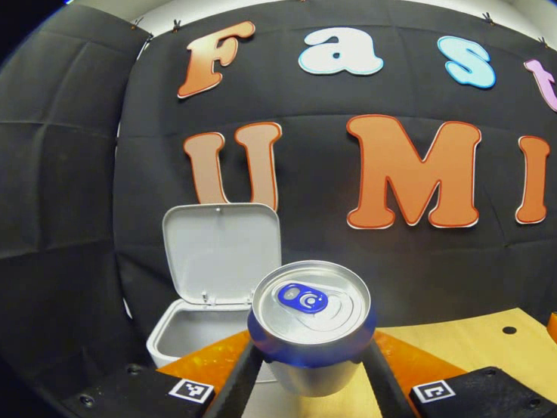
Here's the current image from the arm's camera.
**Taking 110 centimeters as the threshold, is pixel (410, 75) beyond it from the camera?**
no

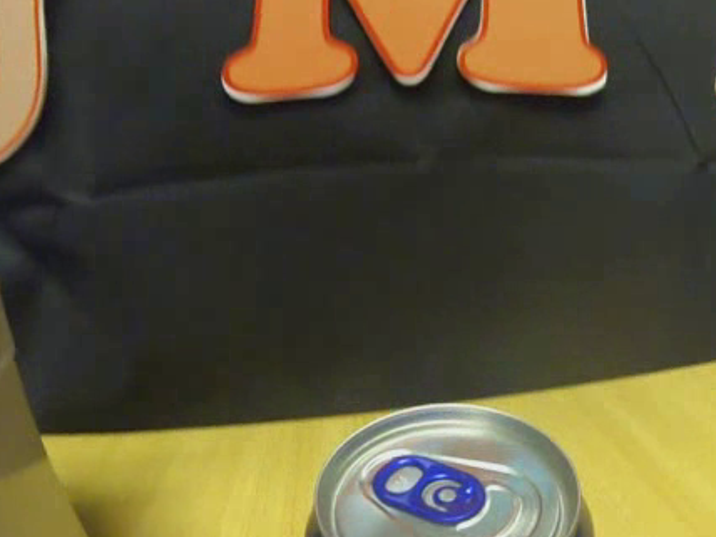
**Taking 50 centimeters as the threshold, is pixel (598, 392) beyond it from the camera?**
yes

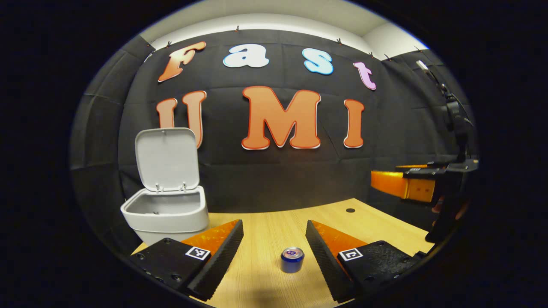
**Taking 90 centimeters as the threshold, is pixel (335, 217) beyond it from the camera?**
no

